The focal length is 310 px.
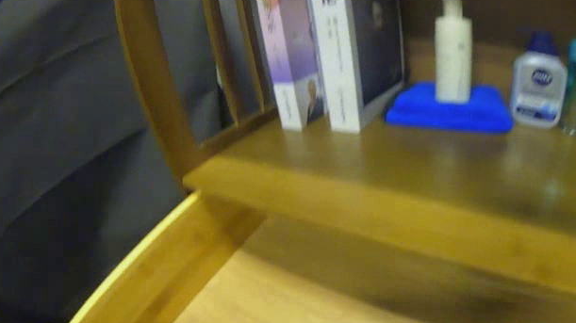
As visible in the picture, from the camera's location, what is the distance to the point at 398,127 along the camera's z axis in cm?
31.5

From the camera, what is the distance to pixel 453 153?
24.7cm

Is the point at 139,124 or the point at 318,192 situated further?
the point at 139,124

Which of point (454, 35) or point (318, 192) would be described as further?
point (454, 35)

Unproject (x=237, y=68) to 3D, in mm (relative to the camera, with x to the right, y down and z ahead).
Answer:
(-70, -142, 386)

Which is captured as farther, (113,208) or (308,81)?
(113,208)

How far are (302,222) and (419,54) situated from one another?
14.50 inches

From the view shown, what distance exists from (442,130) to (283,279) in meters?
0.245

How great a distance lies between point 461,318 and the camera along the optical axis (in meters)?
0.201

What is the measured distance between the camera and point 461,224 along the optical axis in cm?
16.8

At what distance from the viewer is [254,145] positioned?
34.5 centimetres

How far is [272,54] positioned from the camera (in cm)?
32.3

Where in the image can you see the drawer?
(161,276)

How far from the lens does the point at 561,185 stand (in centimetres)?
17.6

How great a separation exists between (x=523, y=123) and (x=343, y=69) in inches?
8.59

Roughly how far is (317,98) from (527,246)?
28.7 centimetres

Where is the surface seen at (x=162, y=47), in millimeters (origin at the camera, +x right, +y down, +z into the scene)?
(-129, -136, 271)

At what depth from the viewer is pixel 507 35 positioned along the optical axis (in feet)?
1.064
